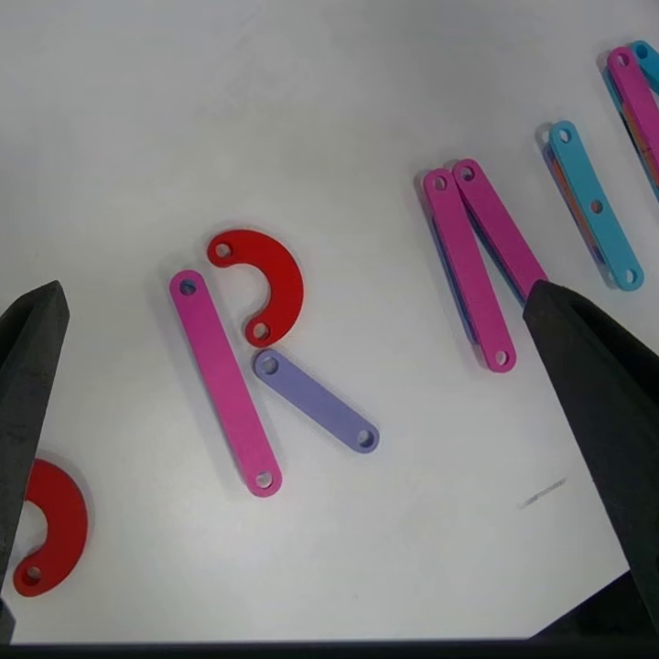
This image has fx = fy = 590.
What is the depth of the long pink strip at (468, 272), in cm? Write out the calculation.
Physical size ~ 12.9 cm
Opposite edges: (433, 170), (503, 372)
Apparent size = sqrt((503 - 433)**2 + (372 - 170)**2) = 214 px
Depth = focal length * physical size / apparent size = 590 * 12.9 / 214 = 35.6 cm
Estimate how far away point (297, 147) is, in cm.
35.2
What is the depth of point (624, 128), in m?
0.40
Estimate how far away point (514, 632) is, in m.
0.36
